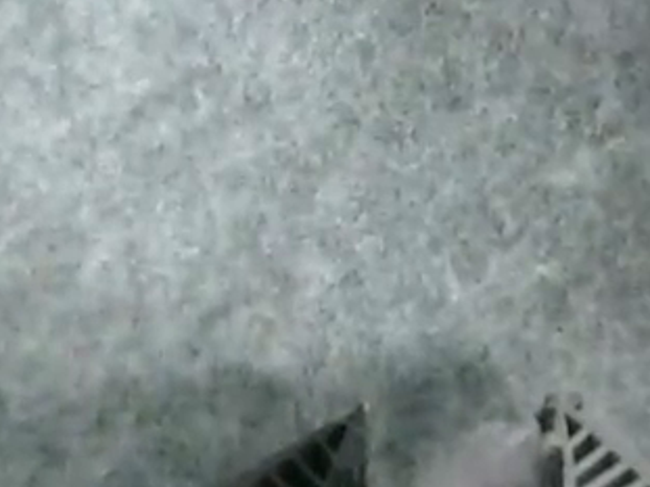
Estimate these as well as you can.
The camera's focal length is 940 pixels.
Q: At what distance from the camera does pixel (452, 368) appear? Use centimeters.
A: 13.9 cm
Q: Give me the depth of pixel (534, 136). Use centimeters.
A: 14.1 cm
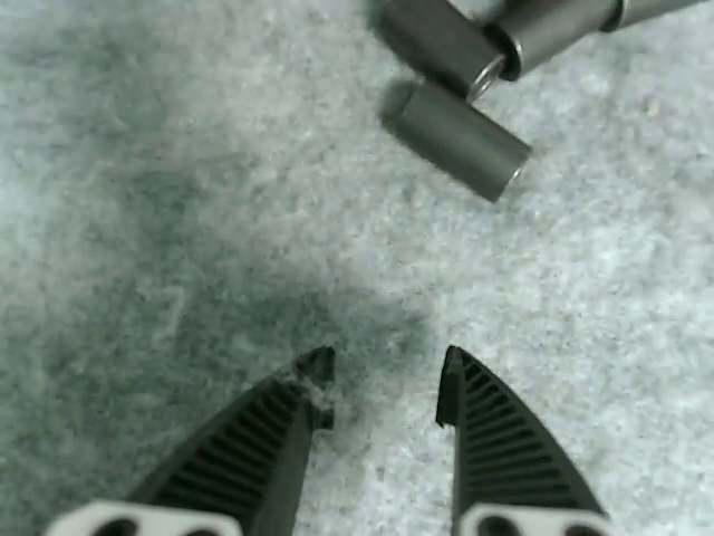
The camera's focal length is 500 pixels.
Q: At what distance from the camera does pixel (561, 46) appear? Use centimeters.
A: 13.9 cm
Q: Give me the depth of pixel (346, 354). Use centimeters.
A: 13.6 cm
